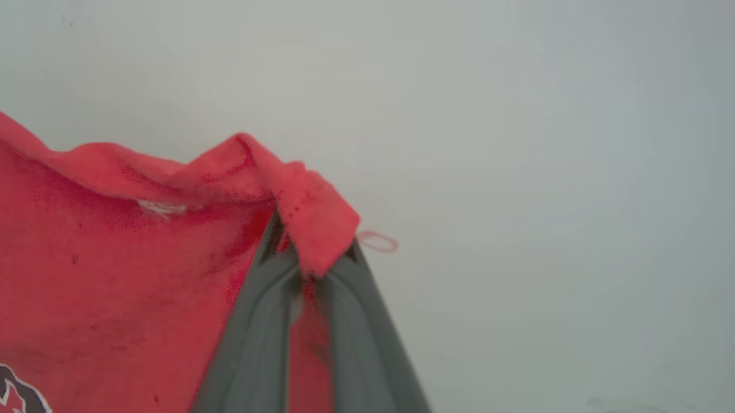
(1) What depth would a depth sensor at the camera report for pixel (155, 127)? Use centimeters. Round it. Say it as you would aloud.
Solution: forty-one centimetres
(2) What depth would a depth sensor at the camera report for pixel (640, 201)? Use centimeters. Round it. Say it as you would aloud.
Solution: thirty-six centimetres
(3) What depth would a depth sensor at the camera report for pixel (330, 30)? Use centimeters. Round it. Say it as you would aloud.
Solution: thirty-three centimetres
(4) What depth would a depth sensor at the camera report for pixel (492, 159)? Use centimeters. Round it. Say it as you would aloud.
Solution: thirty-six centimetres
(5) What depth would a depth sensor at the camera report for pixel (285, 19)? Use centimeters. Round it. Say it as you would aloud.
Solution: thirty-four centimetres
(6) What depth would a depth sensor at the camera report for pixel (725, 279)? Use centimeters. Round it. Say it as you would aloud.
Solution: thirty-seven centimetres
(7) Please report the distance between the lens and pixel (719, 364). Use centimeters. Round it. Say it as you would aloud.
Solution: forty-one centimetres
